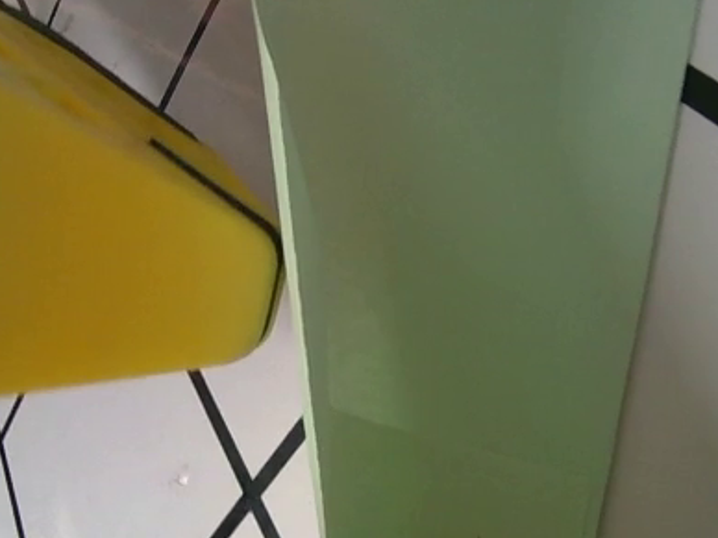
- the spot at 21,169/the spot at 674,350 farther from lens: The spot at 674,350
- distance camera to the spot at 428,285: 11 cm
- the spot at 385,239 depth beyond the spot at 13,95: 5 cm
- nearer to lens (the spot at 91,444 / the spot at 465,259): The spot at 465,259
